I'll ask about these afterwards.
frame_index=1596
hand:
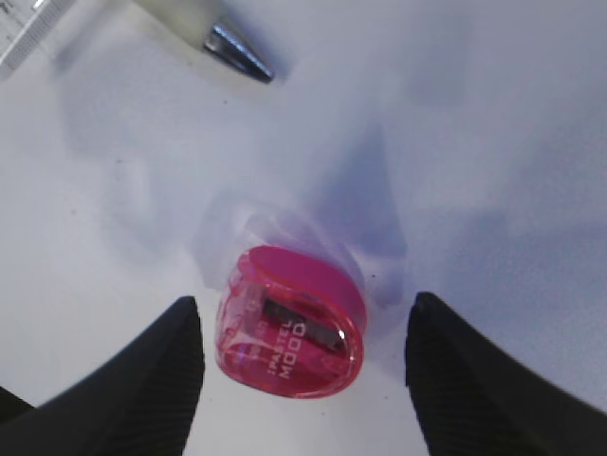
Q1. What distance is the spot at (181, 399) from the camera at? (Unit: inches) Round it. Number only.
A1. 4

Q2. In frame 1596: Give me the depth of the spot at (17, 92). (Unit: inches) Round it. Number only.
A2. 5

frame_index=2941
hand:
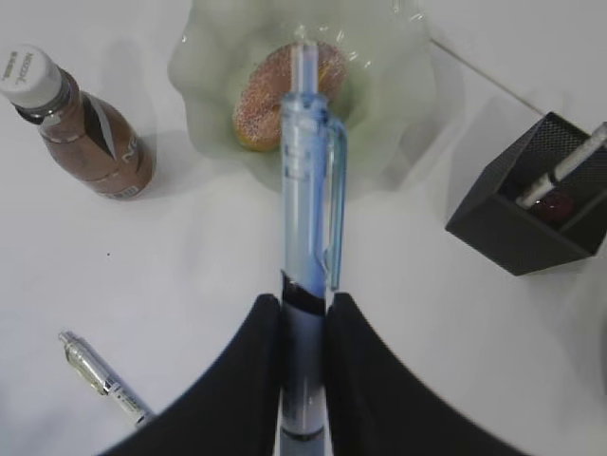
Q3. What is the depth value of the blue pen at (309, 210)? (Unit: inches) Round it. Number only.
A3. 4

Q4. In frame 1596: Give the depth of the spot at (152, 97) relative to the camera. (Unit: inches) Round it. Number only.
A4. 5

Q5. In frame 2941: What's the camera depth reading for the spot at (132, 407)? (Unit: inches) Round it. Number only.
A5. 14

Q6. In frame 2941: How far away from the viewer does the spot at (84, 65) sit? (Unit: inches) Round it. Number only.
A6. 18

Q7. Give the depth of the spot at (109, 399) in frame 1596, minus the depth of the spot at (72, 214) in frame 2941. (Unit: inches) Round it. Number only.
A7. -13

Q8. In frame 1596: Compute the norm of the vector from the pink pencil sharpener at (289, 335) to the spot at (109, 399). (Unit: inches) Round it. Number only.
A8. 2

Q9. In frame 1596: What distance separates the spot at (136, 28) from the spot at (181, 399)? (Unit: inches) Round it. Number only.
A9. 3

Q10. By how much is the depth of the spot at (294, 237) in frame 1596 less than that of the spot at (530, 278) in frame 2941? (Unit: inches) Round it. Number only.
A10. 10

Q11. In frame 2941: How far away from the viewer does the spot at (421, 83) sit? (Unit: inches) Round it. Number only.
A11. 15

